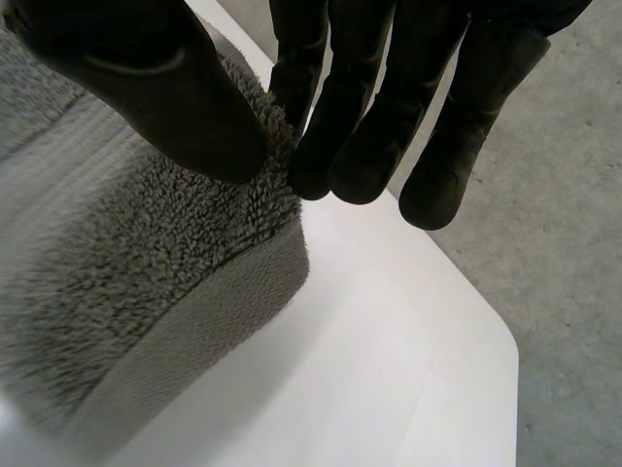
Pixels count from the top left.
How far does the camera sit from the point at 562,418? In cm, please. About 59.1 cm.
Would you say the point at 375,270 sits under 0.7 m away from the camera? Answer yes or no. Yes.
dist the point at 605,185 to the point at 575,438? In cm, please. About 40.0 cm.
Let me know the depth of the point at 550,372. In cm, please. About 57.7 cm.
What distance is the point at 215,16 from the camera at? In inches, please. About 23.9 in.
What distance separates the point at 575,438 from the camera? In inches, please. About 23.3 in.
